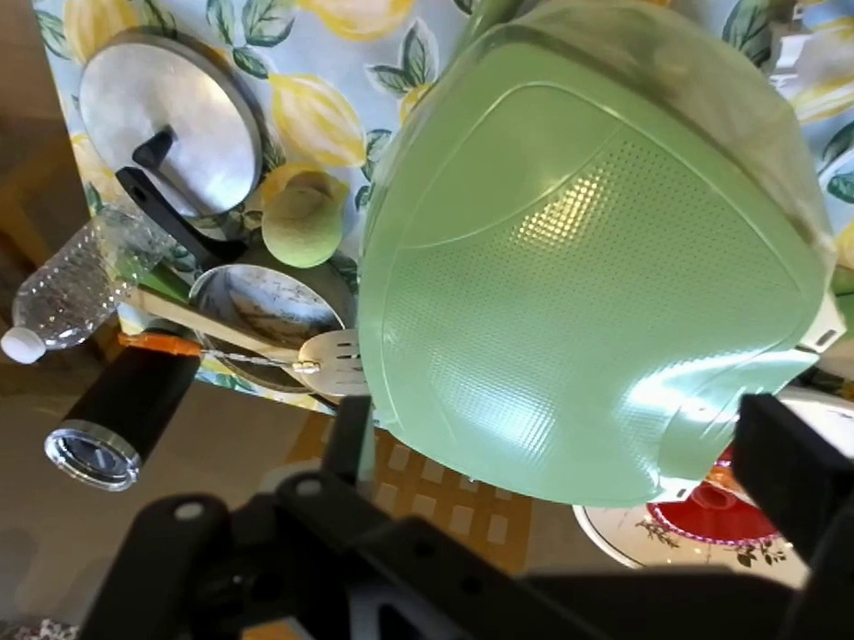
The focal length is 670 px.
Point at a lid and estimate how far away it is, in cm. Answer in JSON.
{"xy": [154, 88], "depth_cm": 52.7}
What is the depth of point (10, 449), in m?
1.630
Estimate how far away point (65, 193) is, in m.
1.400
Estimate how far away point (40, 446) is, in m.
1.635
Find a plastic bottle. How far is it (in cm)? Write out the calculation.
Location: (69, 295)
Endpoints: (51, 258), (108, 316)
Size in the image = sqrt((108 - 51)^2 + (316 - 258)^2) = 81 px
True size ≈ 6.4 cm
Distance = focal length * true size / size in the image = 670 * 6.4 / 81 = 52.9 cm
